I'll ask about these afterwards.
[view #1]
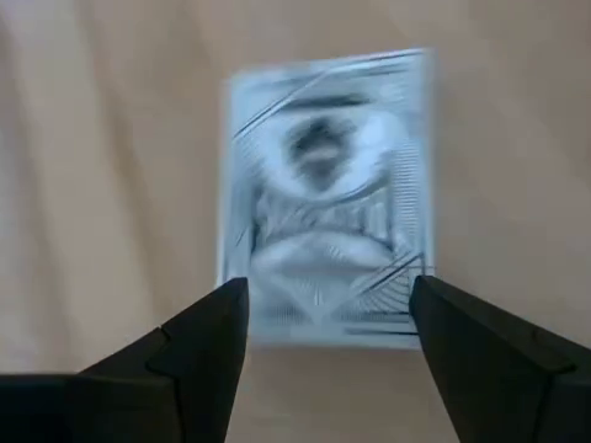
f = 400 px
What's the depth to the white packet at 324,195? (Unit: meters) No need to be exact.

0.12 m

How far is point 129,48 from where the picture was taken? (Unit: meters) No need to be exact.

0.15 m

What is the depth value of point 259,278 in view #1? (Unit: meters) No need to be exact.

0.12 m

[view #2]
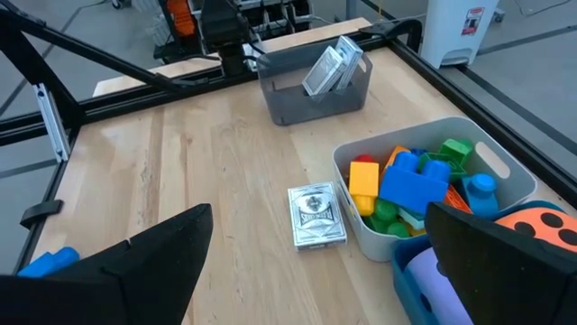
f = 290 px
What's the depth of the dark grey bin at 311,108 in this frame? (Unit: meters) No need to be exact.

0.53 m

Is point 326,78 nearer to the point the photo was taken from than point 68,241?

Nope

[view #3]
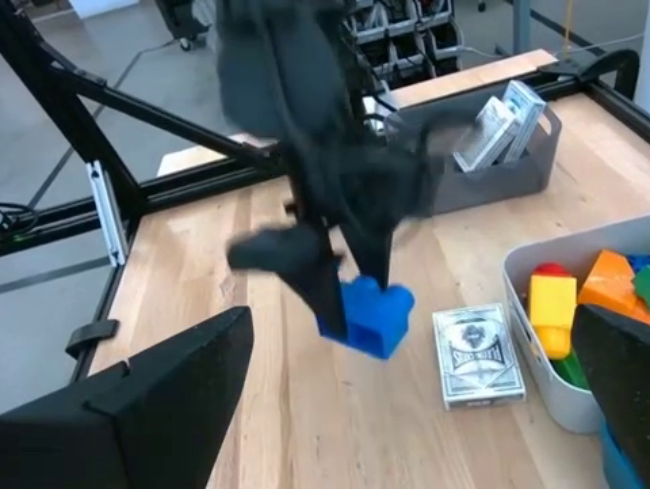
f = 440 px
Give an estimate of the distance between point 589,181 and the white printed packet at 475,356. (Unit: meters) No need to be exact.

0.29 m

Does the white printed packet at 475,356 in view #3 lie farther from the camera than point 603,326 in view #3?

Yep

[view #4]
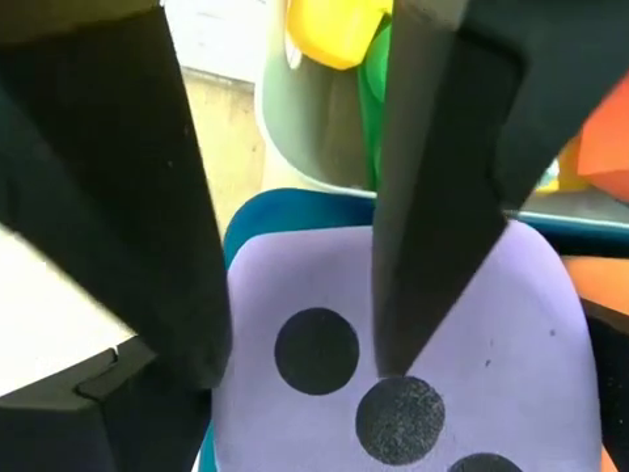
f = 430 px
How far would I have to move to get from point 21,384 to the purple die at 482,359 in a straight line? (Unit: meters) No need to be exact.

0.23 m

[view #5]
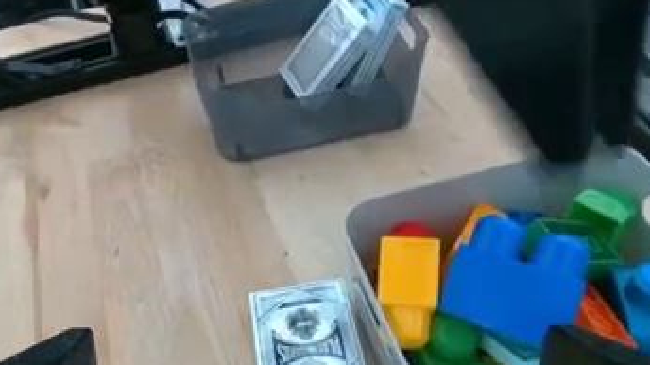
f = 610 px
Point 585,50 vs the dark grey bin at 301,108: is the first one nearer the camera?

Yep

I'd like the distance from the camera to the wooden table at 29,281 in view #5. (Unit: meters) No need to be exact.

0.45 m

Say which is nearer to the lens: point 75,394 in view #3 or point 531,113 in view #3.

Point 75,394 in view #3

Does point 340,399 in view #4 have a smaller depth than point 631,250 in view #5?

Yep

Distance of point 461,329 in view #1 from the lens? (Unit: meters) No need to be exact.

0.08 m

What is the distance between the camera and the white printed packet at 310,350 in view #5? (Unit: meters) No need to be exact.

0.38 m

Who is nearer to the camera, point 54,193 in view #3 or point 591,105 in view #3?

Point 591,105 in view #3

